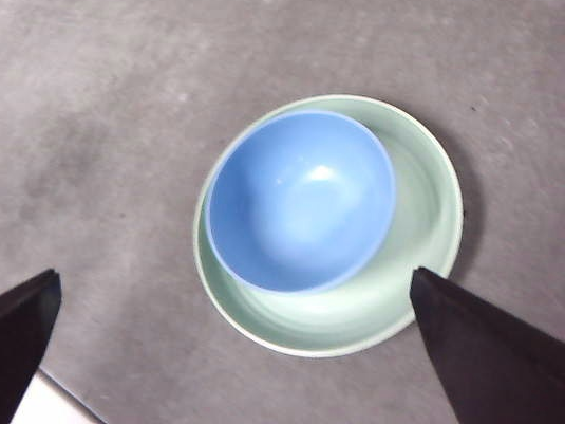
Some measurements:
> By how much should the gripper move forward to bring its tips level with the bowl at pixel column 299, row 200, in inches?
9.6 in.
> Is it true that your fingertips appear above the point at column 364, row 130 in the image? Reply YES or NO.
NO.
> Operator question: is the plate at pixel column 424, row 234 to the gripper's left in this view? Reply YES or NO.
NO.
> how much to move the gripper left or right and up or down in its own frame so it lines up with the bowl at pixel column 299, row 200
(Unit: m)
Right: 0.051 m and down: 0.090 m.
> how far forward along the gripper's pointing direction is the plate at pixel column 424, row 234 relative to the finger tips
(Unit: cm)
19.1 cm.
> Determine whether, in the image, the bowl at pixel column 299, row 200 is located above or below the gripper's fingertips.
Above.
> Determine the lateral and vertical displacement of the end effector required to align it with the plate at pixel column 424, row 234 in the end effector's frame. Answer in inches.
Right: 5.2 in and down: 3.6 in.
